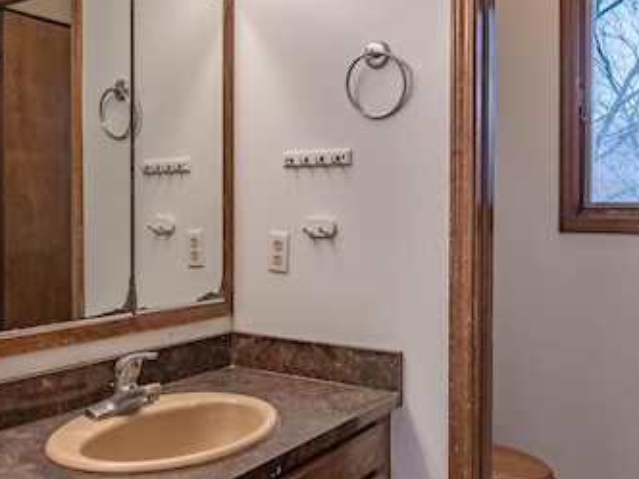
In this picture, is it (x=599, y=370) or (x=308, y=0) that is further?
(x=599, y=370)

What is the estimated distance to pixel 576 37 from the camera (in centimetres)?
250

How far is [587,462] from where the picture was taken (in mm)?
2459

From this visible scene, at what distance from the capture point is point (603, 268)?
2.42m

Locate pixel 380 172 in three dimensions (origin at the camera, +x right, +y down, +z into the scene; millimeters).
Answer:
(154, -169, 1655)

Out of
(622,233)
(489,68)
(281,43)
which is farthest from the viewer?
(622,233)

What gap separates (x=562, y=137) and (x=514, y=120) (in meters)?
0.21

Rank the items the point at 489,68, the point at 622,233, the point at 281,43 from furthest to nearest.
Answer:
the point at 622,233, the point at 281,43, the point at 489,68

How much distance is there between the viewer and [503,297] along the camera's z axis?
2.65 m

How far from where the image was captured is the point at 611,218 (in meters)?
2.42

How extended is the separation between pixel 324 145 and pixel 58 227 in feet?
2.24

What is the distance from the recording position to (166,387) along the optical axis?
1689mm

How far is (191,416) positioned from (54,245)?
51 centimetres

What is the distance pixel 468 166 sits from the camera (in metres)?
1.51

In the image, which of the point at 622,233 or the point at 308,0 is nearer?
the point at 308,0

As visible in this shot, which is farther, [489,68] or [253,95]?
[253,95]

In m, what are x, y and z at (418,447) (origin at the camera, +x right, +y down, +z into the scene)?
(0.24, 0.51, 1.60)

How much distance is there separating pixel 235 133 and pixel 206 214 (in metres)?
0.25

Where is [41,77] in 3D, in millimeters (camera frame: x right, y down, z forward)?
(-631, -367, 1533)

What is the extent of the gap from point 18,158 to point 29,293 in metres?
0.30

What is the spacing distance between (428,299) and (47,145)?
958 mm

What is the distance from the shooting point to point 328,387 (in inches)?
66.2

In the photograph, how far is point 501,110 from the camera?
2.65m
